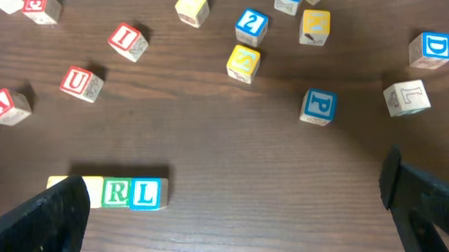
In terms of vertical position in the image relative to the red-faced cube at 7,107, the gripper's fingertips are further down.
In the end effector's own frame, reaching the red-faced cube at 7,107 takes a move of 25.5 cm left, 8.6 cm down and 21.8 cm forward.
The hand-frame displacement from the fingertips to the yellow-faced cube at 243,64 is 1.4 cm right, 4.0 cm down and 23.7 cm forward.
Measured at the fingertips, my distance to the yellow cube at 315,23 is 28.3 cm.
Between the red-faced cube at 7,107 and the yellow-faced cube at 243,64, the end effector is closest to the yellow-faced cube.
